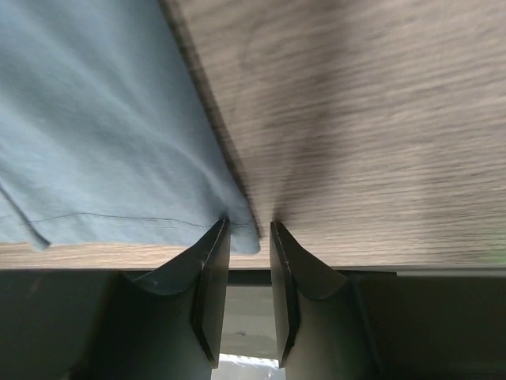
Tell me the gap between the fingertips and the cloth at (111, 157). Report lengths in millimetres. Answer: 71
